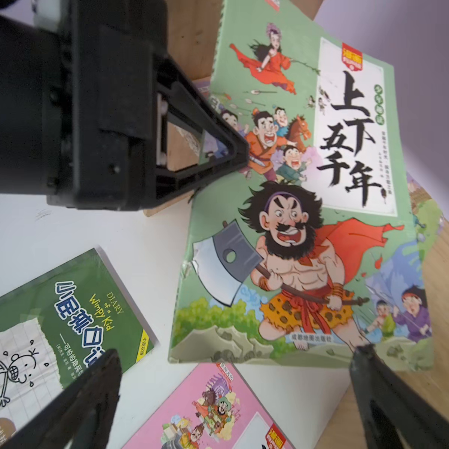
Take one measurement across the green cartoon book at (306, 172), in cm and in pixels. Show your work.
Physical span ≈ 23.5 cm
Endpoints: (300, 365), (312, 22)
Span in the image = √((312 - 300)² + (365 - 22)²) = 343 px
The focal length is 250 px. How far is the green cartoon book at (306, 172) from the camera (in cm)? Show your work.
Depth = focal length · physical span / span in the image = 250 · 23.5 / 343 = 17.1 cm
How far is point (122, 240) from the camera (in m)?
0.363
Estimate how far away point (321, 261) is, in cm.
17.1
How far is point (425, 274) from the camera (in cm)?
22.0
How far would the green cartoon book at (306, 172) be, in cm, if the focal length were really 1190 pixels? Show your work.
Depth = focal length · physical span / span in the image = 1190 · 23.5 / 343 = 81.5 cm
